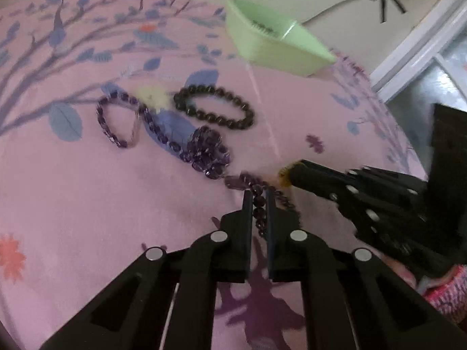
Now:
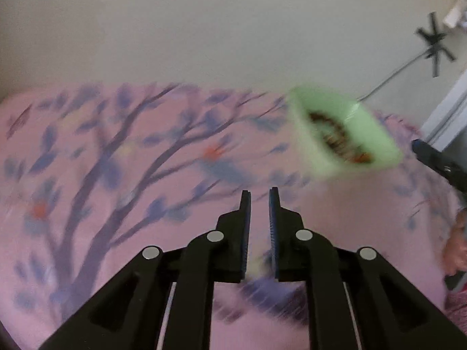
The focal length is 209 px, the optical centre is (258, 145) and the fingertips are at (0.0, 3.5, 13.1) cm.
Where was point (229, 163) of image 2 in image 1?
[161, 34]
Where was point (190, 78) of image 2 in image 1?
out of view
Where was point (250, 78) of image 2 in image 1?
out of view
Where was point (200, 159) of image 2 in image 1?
[135, 30]
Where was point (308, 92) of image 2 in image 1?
[247, 4]
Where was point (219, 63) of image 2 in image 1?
out of view
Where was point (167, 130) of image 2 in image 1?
[112, 15]
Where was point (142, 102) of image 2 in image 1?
[96, 2]
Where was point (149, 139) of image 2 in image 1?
[95, 19]
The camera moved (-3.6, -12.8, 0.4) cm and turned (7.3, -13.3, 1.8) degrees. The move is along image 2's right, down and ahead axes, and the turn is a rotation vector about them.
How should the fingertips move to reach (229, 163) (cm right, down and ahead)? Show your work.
Same point in image 1: (161, 34)
Lens distortion: too large to triangulate
Depth by eye: about 25.0 cm
Right of the camera = (x - centre x) * depth / focal length = (229 - 258) * 25.0 / 209 = -3.5 cm
Down from the camera = (y - centre y) * depth / focal length = (163 - 145) * 25.0 / 209 = 2.2 cm
Offset = (right, down, depth) - fingertips = (-3.5, 2.2, 25.0) - (0.0, 3.5, 13.1) = (-3.5, -1.3, 11.9) cm
Between the fingers? no
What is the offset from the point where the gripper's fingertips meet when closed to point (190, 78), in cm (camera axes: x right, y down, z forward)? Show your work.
Same point in image 1: out of view, so can't triangulate
Depth by eye: about 30.5 cm
Right of the camera: about -10.7 cm
Down from the camera: about -10.5 cm
Offset = (right, down, depth) - fingertips = (-10.7, -10.5, 30.5) - (0.0, 3.5, 13.1) = (-10.7, -14.0, 17.4) cm
Between the fingers? no
